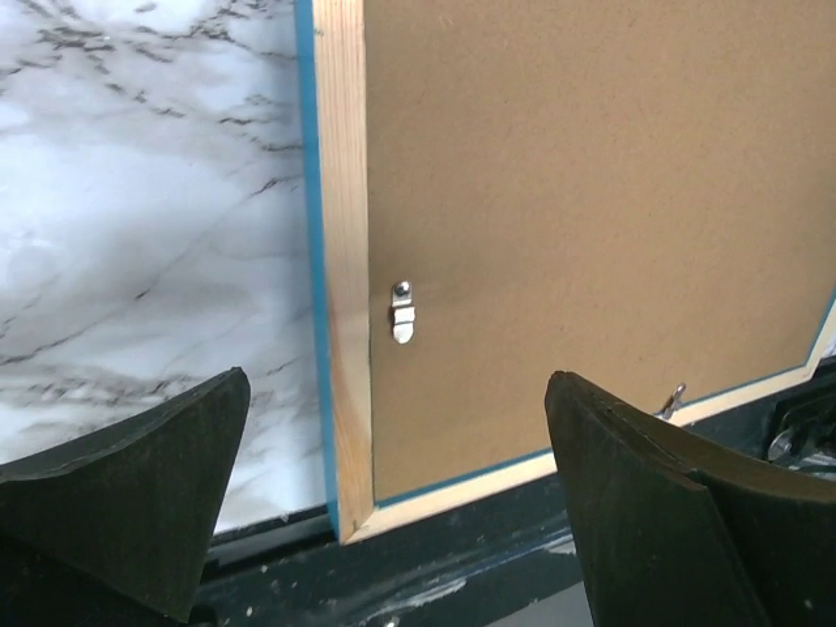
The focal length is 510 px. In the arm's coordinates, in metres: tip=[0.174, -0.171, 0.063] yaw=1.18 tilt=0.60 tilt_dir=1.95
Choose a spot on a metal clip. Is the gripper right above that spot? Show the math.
Metal clip: pixel (401, 293)
Going straight down, the gripper lands at: (352, 325)
Error right in the image ~ 0.021 m
Error up in the image ~ 0.007 m
Image right, in the arm's axes = (cos(yaw), sin(yaw)) = (cos(1.18), sin(1.18)) = (0.381, 0.925)
Image up, in the arm's axes = (-sin(yaw), cos(yaw)) = (-0.925, 0.381)
Move = error right * image right + error up * image up = 0.021 * (0.381, 0.925) + 0.007 * (-0.925, 0.381) = (0.002, 0.022) m
Target = tip + move = (0.174, -0.171) + (0.002, 0.022) = (0.176, -0.149) m
Distance to move = sqrt(0.002**2 + 0.022**2) = 0.022 m
Lined up (within 0.02 m)? 0.022 >= 0.02, so no
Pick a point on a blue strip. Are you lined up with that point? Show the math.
Blue strip: pixel (306, 35)
Going straight down, the gripper lands at: (352, 325)
Error right in the image ~ -0.006 m
Error up in the image ~ 0.091 m
Image right, in the arm's axes = (cos(yaw), sin(yaw)) = (cos(1.18), sin(1.18)) = (0.381, 0.925)
Image up, in the arm's axes = (-sin(yaw), cos(yaw)) = (-0.925, 0.381)
Move = error right * image right + error up * image up = -0.006 * (0.381, 0.925) + 0.091 * (-0.925, 0.381) = (-0.086, 0.029) m
Target = tip + move = (0.174, -0.171) + (-0.086, 0.029) = (0.088, -0.142) m
Distance to move = sqrt((-0.086)**2 + 0.029**2) = 0.091 m
Lined up (within 0.02 m)? 0.091 >= 0.02, so no
